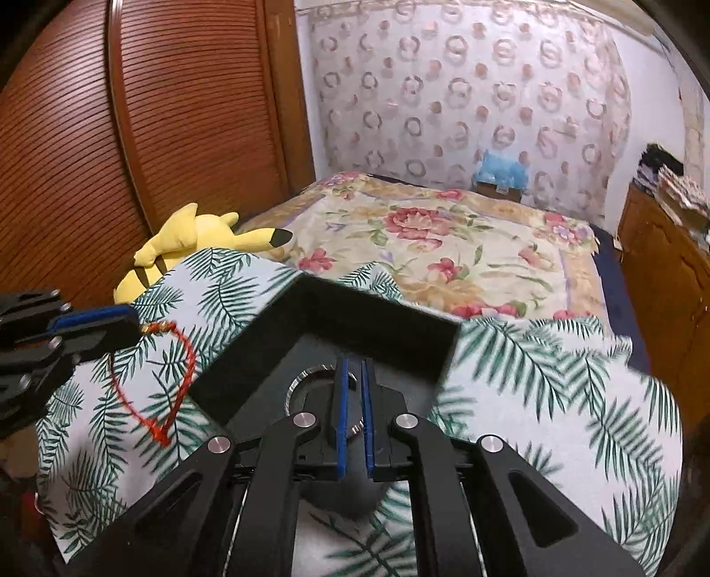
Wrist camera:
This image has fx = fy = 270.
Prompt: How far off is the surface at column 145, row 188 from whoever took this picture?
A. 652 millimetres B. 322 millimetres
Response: A. 652 millimetres

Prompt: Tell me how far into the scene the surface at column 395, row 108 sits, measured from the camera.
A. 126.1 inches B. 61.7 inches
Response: B. 61.7 inches

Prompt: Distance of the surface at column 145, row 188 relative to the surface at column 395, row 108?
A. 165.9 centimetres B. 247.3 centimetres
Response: A. 165.9 centimetres

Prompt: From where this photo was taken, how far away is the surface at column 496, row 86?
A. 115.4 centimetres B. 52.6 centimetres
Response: A. 115.4 centimetres

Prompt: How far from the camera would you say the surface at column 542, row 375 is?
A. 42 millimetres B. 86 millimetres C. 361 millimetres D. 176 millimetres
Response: D. 176 millimetres

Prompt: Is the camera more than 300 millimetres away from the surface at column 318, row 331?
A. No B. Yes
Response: A. No

